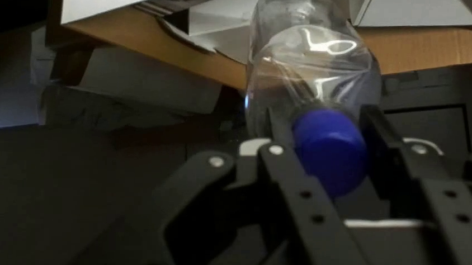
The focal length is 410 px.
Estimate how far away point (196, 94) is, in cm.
274.6
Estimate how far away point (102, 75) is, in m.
2.191
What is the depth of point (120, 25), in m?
0.378
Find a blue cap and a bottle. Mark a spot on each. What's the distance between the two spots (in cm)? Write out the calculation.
Blue cap: at (330, 148), depth ≈ 14.8 cm
Bottle: at (313, 67), depth ≈ 18.3 cm
Offset across the image ≈ 3.2 cm
Depth offset = 18.3 − 14.8 = 3.5 cm
Total distance = √(offset across the image² + depth offset²) = √(3.2² + 3.5²) = 4.7 cm
